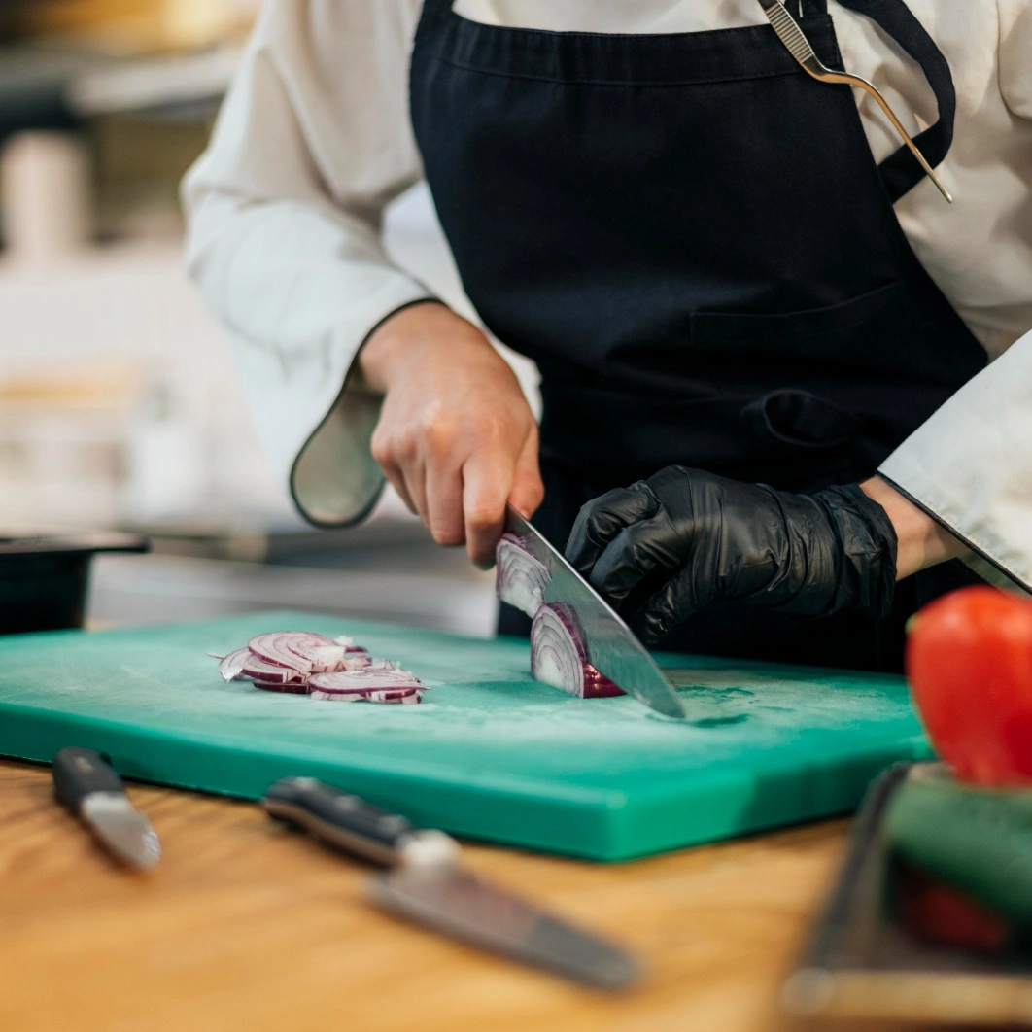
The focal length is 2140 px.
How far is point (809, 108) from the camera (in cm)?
123.7
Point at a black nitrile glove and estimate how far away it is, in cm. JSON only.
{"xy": [734, 549], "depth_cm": 112.7}
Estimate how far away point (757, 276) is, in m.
1.277
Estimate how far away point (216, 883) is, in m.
0.892
